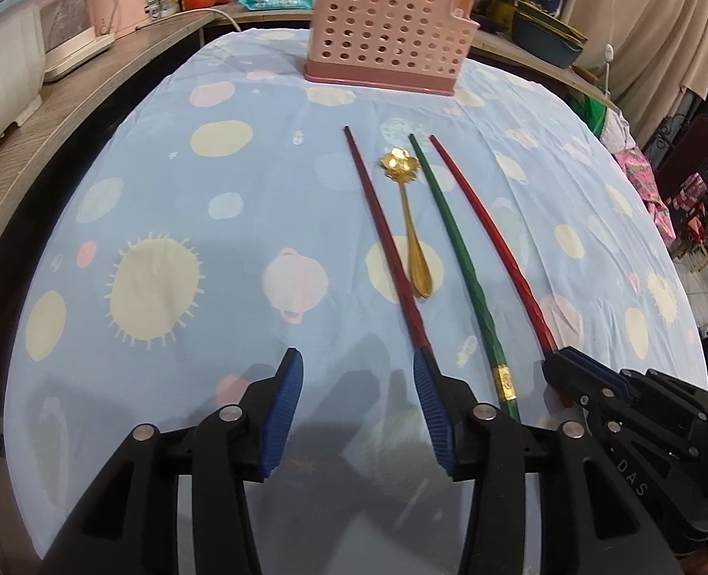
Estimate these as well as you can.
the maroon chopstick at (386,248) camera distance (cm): 17.8
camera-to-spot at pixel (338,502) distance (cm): 11.1
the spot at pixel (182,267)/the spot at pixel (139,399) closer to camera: spot at pixel (139,399)
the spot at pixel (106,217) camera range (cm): 16.1
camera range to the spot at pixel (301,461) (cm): 11.9
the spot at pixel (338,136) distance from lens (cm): 22.6
